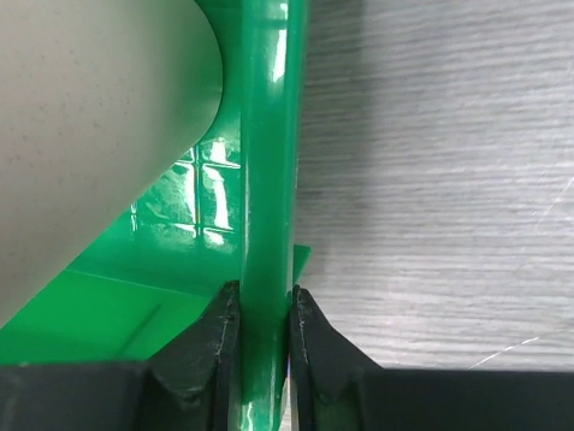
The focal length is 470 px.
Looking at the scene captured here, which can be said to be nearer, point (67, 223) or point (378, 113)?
point (67, 223)

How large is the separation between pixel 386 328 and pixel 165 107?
0.378 ft

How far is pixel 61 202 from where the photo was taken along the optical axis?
88 millimetres

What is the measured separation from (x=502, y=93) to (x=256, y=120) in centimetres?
7.9

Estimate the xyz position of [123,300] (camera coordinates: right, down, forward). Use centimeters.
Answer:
(-6.6, 3.4, 18.6)

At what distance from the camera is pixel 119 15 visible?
0.345 feet

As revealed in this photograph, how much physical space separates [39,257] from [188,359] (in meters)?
0.034

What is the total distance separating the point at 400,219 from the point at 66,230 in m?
0.108

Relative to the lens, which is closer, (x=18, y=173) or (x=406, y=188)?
(x=18, y=173)

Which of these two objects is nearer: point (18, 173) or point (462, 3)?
point (18, 173)

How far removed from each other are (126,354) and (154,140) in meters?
0.086

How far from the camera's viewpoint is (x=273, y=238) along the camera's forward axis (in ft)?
0.374

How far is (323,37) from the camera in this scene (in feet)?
0.481

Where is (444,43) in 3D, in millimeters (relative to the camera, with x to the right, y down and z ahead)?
(45, -49, 139)

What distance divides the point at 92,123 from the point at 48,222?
21mm

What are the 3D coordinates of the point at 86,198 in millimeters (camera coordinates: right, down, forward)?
(-41, -4, 96)

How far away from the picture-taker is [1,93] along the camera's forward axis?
75 mm

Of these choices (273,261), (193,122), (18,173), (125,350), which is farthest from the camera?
(125,350)

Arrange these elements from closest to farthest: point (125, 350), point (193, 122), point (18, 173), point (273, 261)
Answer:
point (18, 173) < point (273, 261) < point (193, 122) < point (125, 350)

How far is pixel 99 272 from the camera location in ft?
0.646

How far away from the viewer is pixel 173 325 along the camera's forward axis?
0.572ft

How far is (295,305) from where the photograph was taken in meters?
0.125

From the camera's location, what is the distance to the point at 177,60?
0.126m
